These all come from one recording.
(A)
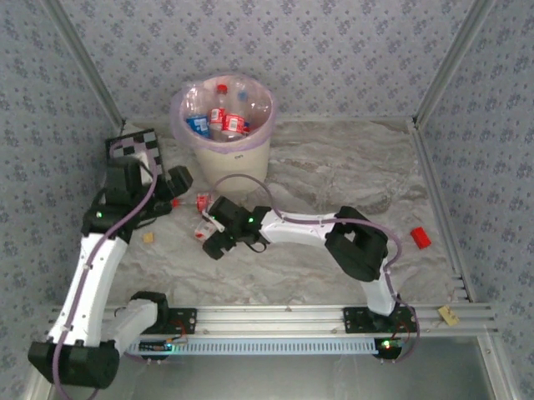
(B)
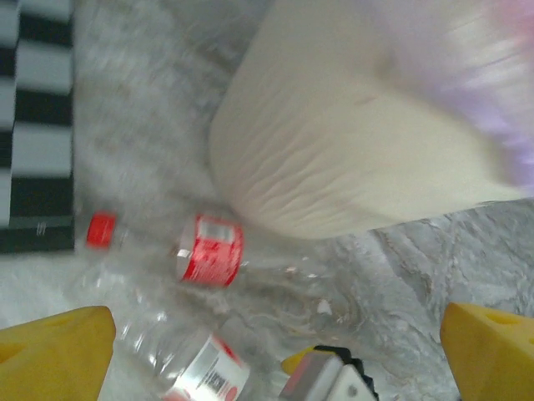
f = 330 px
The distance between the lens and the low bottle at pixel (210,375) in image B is 257 mm.
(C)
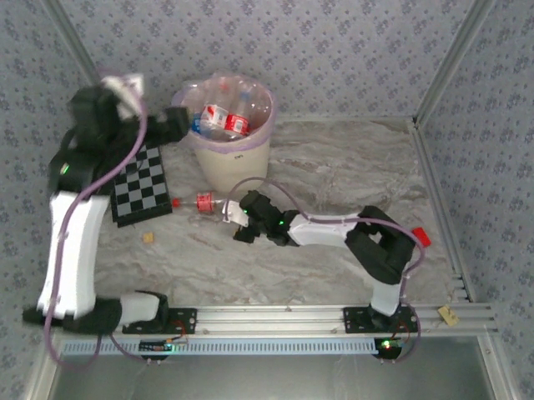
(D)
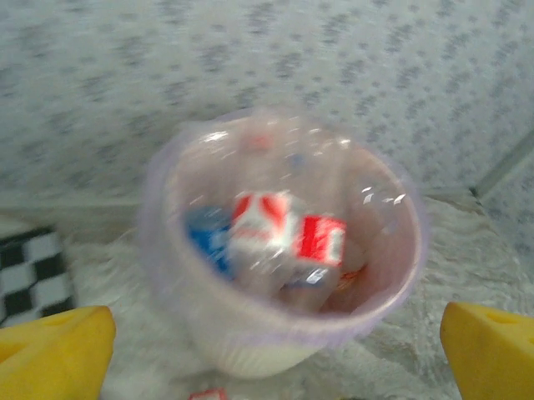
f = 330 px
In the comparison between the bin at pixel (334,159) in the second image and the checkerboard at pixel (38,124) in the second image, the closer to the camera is the bin.
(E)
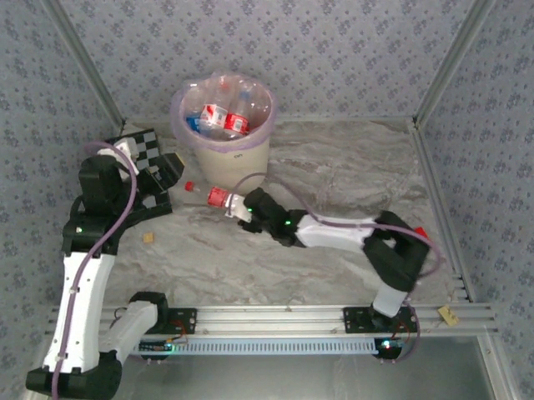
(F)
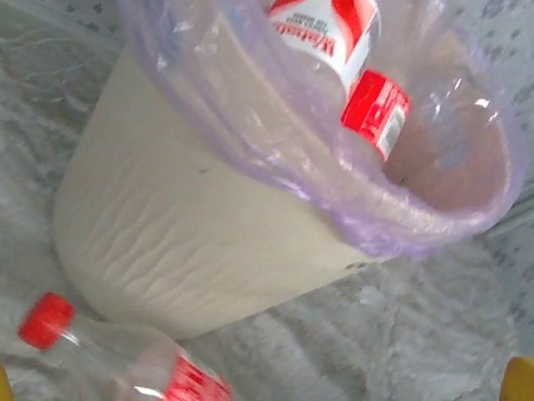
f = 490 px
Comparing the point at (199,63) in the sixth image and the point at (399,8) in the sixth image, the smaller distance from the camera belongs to the point at (199,63) in the sixth image.
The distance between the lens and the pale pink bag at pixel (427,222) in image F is 235 mm.
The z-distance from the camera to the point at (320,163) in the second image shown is 223 mm.
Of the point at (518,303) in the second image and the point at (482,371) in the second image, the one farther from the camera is the point at (518,303) in the second image.
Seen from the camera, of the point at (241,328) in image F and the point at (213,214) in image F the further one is the point at (241,328) in image F.
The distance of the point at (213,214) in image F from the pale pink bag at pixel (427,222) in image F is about 108 mm.
